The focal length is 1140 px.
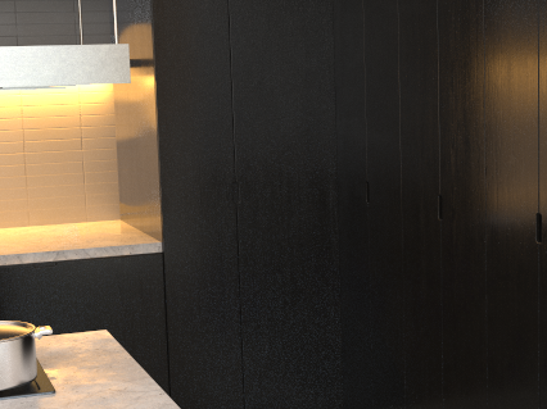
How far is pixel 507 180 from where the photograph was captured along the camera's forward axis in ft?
13.3

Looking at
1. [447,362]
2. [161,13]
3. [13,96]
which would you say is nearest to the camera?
[447,362]

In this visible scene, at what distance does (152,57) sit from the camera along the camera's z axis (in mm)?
5275

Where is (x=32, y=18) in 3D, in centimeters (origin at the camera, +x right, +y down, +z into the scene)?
(-127, -98, 604)

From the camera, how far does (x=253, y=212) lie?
5468 millimetres

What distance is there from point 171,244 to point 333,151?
92 cm

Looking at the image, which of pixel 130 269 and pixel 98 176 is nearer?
pixel 130 269

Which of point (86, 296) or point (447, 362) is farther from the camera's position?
point (86, 296)

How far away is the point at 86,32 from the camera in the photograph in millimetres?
6141

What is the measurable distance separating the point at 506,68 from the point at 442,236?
835mm

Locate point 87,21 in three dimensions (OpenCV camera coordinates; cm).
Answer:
(-99, -98, 614)

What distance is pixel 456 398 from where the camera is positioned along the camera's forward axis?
14.9ft

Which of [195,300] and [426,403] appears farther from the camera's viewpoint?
[195,300]

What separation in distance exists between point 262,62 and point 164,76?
1.57 ft

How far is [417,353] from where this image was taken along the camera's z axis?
4.85 meters

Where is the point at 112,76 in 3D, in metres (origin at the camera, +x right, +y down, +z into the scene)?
(-0.37, -0.30, 2.65)

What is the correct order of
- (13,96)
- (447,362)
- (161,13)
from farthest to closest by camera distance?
(13,96)
(161,13)
(447,362)

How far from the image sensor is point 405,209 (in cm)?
488

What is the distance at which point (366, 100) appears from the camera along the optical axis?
5.20 metres

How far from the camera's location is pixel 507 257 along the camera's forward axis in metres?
4.09

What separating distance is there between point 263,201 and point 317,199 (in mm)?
278

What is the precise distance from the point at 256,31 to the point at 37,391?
9.62 feet

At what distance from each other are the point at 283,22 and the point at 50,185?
163 centimetres
